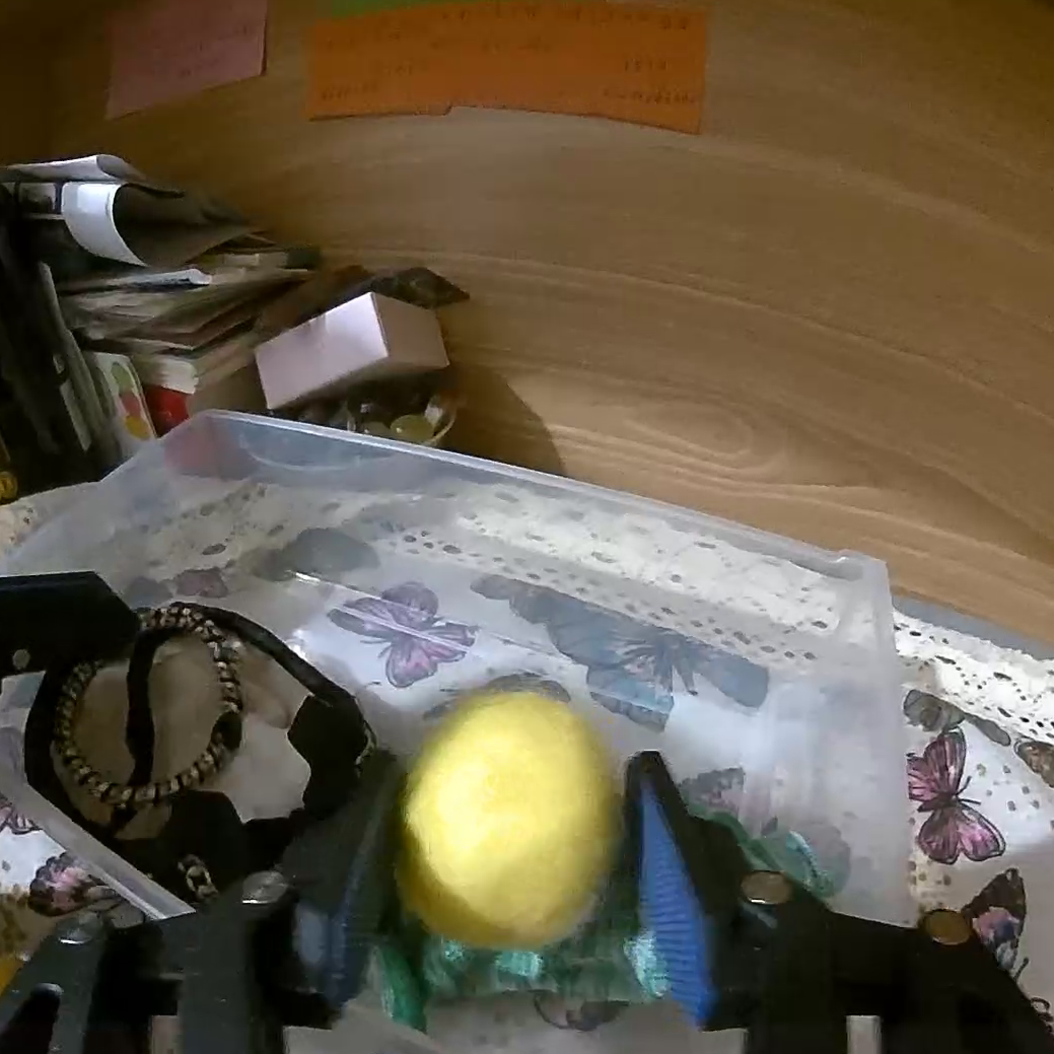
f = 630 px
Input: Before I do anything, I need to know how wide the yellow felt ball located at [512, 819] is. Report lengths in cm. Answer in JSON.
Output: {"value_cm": 3.6}
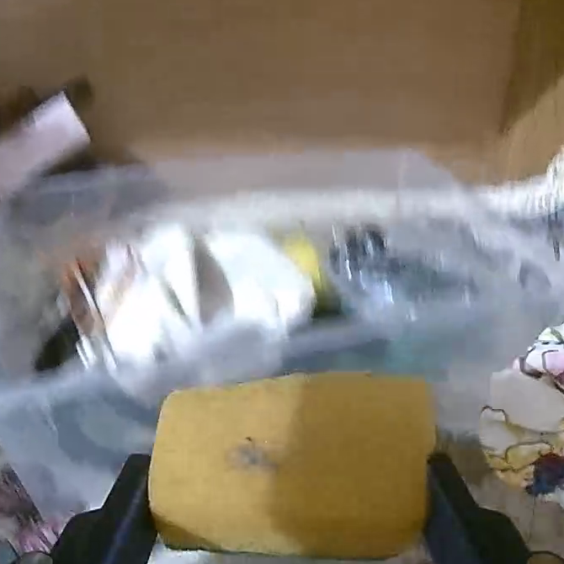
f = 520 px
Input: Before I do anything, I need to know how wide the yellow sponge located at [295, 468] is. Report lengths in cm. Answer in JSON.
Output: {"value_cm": 4.2}
